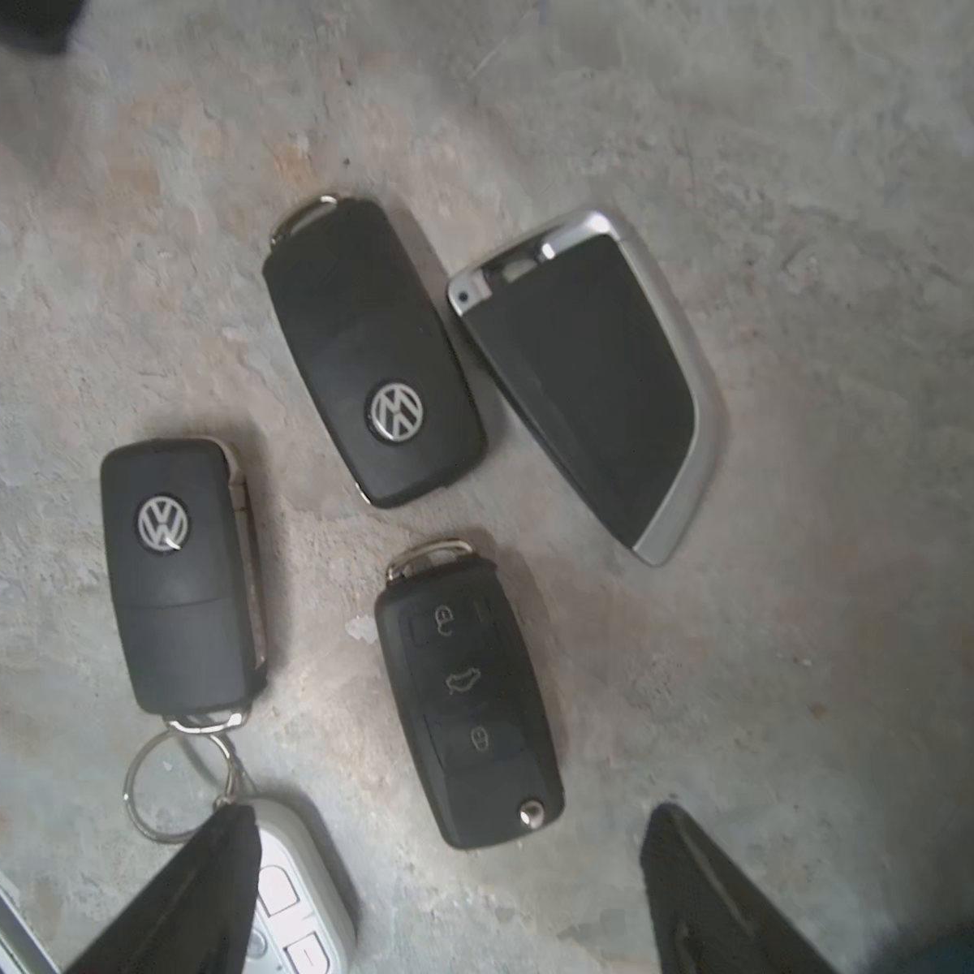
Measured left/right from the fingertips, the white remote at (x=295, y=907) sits 1.7 inches left.
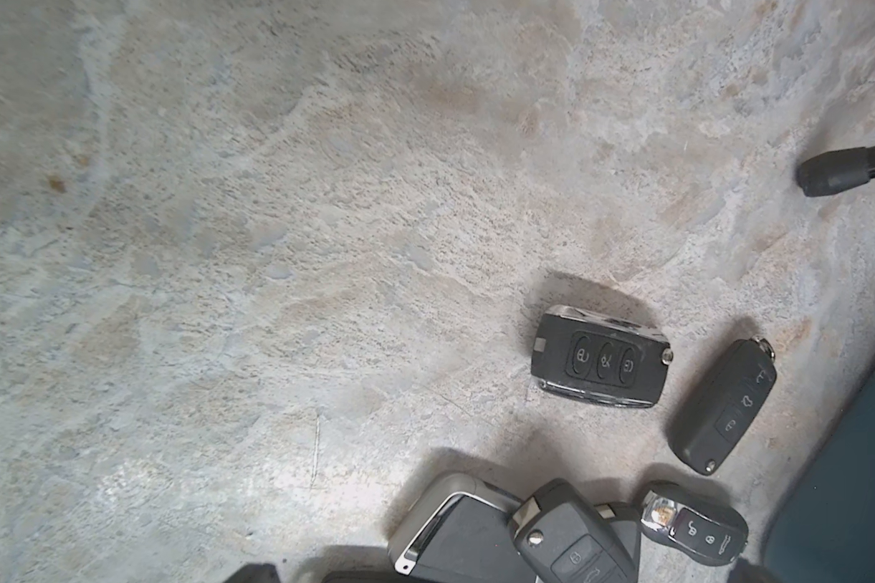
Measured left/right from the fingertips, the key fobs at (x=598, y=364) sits 1.4 inches right.
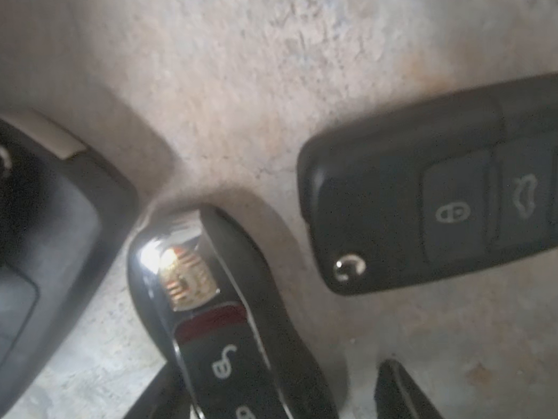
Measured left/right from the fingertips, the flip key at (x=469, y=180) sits 1.4 inches right.
